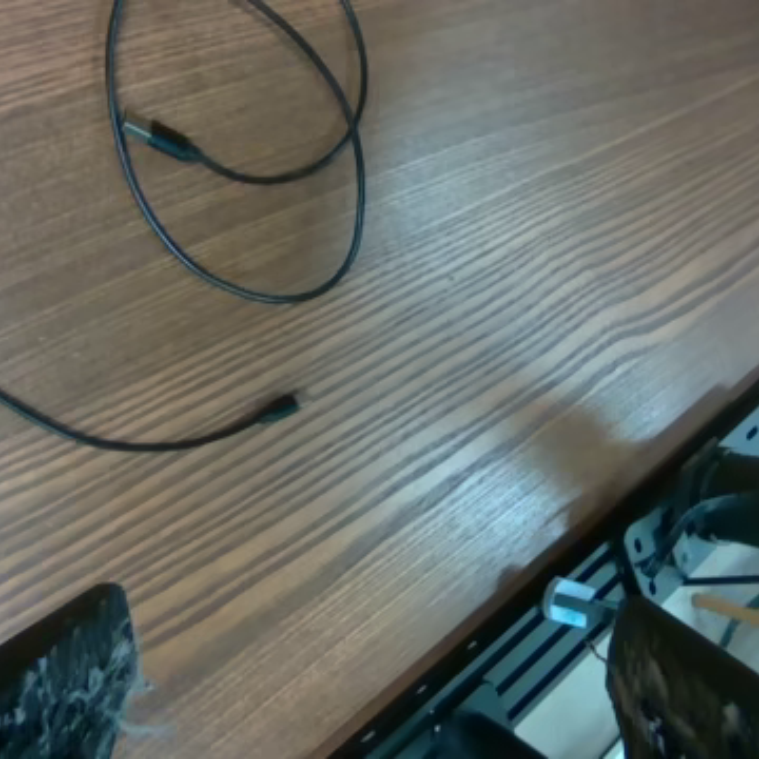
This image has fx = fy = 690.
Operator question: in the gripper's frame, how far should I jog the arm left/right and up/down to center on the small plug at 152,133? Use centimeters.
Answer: 10.4 centimeters left, 3.7 centimeters up.
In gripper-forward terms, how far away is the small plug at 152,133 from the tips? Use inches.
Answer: About 10.1 inches.
